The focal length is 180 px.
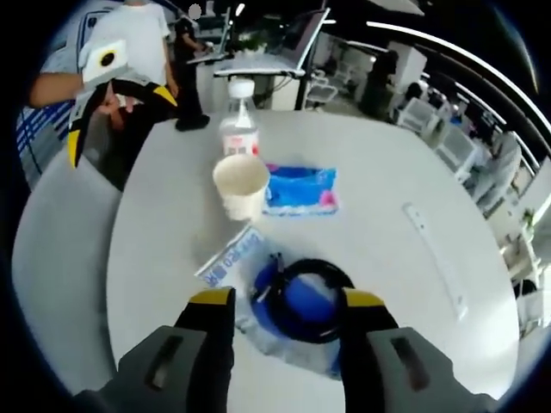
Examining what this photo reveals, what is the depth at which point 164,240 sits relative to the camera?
21.8 centimetres

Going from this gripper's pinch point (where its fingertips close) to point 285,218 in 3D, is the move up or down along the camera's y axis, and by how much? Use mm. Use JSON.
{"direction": "up", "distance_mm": 41}

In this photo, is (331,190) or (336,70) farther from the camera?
(336,70)

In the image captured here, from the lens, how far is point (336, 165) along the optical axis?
15.22 inches

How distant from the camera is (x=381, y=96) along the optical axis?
248.6 cm

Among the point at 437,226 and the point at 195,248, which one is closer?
the point at 195,248

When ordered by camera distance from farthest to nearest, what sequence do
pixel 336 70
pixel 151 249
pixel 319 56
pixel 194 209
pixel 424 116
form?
pixel 336 70, pixel 319 56, pixel 424 116, pixel 194 209, pixel 151 249

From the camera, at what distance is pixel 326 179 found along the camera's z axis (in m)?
0.297

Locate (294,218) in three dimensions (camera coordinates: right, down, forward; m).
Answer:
(0.015, 0.014, 0.278)

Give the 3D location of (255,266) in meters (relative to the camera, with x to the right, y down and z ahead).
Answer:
(-0.036, 0.070, 0.216)

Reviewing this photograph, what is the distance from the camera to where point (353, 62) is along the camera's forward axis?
8.886ft

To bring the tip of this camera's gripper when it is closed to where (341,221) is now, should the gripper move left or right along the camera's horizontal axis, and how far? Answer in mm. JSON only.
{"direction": "right", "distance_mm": 82}

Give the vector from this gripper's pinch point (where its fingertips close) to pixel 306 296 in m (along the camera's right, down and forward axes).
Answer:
(0.015, 0.048, 0.071)

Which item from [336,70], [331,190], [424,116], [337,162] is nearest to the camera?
[331,190]

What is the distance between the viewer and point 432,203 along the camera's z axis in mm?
380

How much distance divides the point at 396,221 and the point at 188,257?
36.5cm

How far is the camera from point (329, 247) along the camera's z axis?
25.7cm

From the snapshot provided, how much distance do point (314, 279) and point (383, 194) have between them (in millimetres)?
257

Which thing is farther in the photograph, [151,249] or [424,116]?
[424,116]

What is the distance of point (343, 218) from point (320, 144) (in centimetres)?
22.8

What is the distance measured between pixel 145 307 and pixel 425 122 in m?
3.260

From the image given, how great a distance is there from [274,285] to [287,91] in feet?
6.393

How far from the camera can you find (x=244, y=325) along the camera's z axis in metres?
0.168

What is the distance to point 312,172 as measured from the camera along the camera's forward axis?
34.0cm

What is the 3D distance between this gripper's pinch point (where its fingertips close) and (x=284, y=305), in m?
0.071

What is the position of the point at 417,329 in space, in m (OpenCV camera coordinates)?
(0.209, 0.189, 0.181)

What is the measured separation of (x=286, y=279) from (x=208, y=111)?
186.4cm
